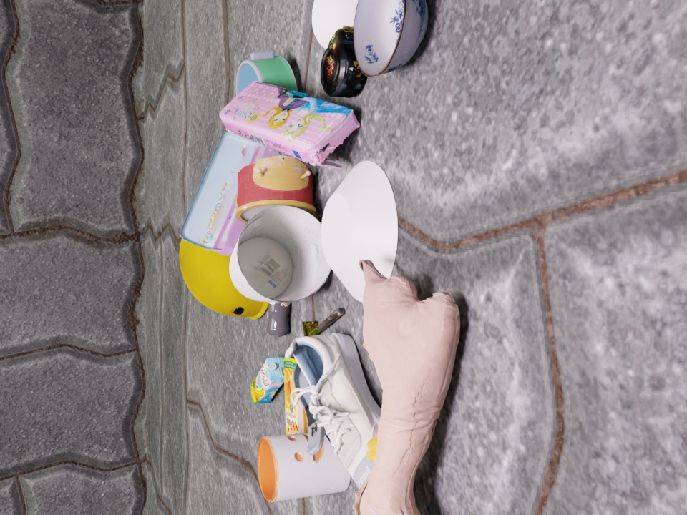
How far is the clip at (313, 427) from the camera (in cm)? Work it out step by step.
Edges: (300, 355), (313, 457)
Real size ≈ 13.5 cm
Size in the image = √((313 − 300)² + (457 − 355)²) = 103 px
Focal length ≈ 660 px
Distance from the camera = focal length × real size / size in the image = 660 × 13.5 / 103 = 86.5 cm
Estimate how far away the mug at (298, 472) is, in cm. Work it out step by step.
Edges: (257, 474), (349, 474)
Real size ≈ 12.2 cm
Size in the image = 349 − 257 = 92 px
Distance from the camera = focal length × real size / size in the image = 660 × 12.2 / 92 = 87.5 cm
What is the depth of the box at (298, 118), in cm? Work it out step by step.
Edges: (228, 102), (344, 141)
Real size ≈ 16.7 cm
Size in the image = √((344 − 228)² + (141 − 102)²) = 122 px
Distance from the camera = focal length × real size / size in the image = 660 × 16.7 / 122 = 90.3 cm
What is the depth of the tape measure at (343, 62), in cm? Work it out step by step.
Edges: (337, 30), (356, 96)
Real size ≈ 8.5 cm
Size in the image = √((356 − 337)² + (96 − 30)²) = 69 px
Distance from the camera = focal length × real size / size in the image = 660 × 8.5 / 69 = 81.3 cm
